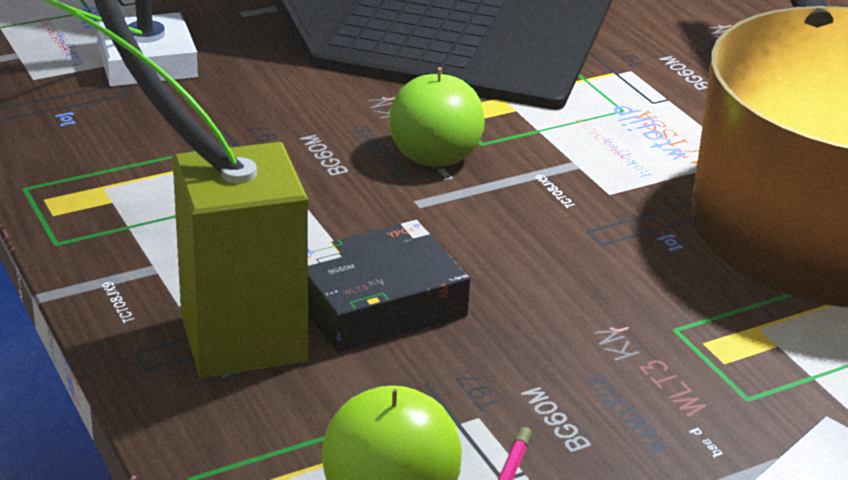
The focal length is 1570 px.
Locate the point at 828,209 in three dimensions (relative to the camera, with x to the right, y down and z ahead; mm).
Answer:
(246, -19, 952)

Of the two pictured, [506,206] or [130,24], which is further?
[130,24]

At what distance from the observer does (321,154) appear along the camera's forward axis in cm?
111.4

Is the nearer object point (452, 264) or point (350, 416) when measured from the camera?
point (350, 416)

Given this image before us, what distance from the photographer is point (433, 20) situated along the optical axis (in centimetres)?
127.0

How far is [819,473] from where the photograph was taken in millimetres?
722

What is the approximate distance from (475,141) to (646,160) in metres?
0.131

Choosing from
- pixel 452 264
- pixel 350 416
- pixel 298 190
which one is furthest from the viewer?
pixel 452 264

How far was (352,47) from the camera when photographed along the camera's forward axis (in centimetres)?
122.4

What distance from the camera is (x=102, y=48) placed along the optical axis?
1.197m

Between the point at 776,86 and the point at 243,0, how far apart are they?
46.0 centimetres

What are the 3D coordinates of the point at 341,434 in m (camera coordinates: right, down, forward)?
(-0.041, 0.097, 0.785)

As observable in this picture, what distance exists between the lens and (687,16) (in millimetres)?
1326

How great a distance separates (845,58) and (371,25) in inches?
14.77

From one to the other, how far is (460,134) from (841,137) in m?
0.284

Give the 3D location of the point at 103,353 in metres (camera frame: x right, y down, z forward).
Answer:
(-0.188, 0.067, 0.918)

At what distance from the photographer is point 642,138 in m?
1.153

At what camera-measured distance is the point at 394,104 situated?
108.8 cm

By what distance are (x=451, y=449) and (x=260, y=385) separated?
0.157 meters

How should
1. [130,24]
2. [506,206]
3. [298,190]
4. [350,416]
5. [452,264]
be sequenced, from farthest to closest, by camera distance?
[130,24] → [506,206] → [452,264] → [298,190] → [350,416]

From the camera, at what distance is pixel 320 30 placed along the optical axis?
1235 mm

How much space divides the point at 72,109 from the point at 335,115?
0.634ft

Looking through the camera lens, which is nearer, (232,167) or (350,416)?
(350,416)
